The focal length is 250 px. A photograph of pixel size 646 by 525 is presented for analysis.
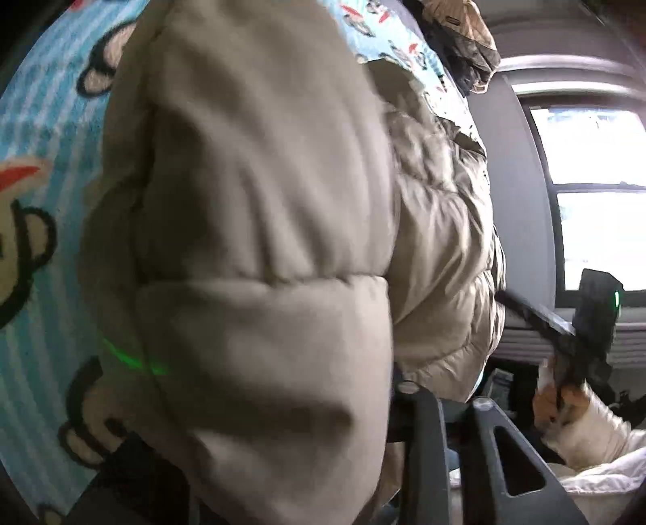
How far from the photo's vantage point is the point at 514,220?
98.7 cm

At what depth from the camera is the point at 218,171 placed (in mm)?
40

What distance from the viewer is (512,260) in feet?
3.276

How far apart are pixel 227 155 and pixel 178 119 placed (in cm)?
1.6

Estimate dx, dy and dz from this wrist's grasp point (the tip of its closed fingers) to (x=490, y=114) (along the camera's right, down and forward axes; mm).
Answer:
(969, -987, 859)

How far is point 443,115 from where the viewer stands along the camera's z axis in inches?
16.10

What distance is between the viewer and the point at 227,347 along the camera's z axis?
0.042 metres

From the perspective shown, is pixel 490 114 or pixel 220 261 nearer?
pixel 220 261

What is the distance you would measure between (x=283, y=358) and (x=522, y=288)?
1.356m

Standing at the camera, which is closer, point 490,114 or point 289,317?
point 289,317

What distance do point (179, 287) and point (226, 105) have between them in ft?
0.124

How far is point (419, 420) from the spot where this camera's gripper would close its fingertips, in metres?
0.079

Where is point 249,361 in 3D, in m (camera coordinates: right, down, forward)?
(-0.014, 0.016, 0.043)

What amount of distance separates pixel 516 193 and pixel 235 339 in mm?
1450

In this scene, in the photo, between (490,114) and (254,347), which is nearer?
(254,347)

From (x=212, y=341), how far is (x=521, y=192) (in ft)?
4.803

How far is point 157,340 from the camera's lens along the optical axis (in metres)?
0.042

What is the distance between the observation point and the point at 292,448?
4.5 centimetres

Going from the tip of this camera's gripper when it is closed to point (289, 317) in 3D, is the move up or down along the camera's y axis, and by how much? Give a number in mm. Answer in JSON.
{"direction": "up", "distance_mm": 26}

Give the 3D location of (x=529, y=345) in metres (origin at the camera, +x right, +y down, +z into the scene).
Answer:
(1.002, 0.340, 0.880)

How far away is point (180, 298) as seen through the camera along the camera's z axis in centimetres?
4.2

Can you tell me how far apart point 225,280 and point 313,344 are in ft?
0.072

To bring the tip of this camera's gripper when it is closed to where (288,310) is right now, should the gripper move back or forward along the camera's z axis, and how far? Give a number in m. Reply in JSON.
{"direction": "back", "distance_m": 0.082}

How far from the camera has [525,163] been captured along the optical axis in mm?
917

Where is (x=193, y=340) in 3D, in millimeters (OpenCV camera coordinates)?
(-25, 12, 41)
